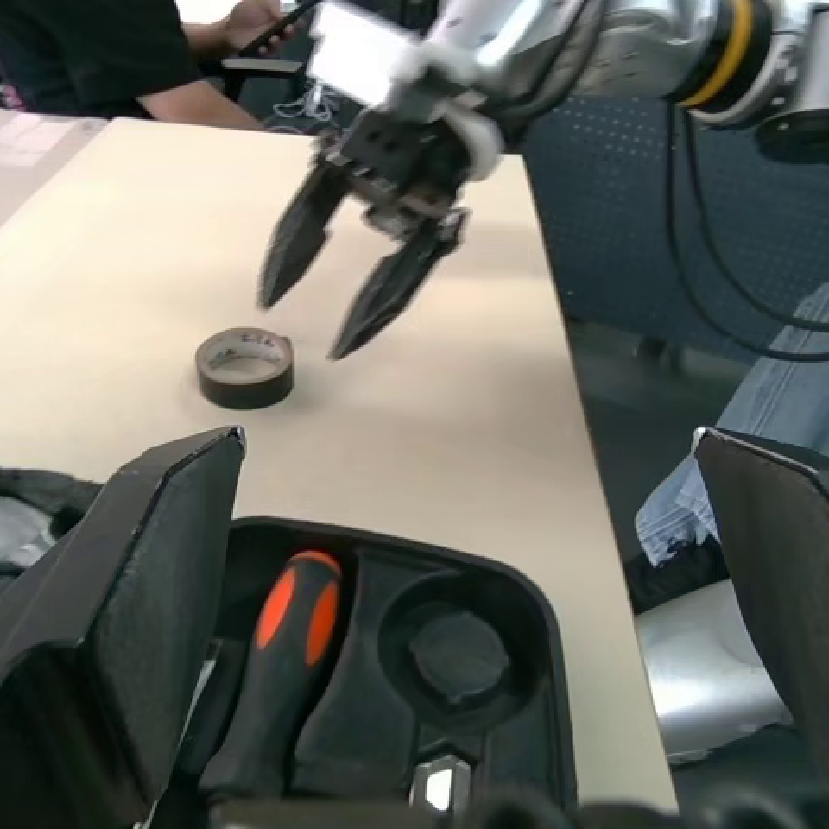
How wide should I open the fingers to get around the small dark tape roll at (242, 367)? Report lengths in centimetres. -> 4.8
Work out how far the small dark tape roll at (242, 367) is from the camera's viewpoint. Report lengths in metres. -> 0.363
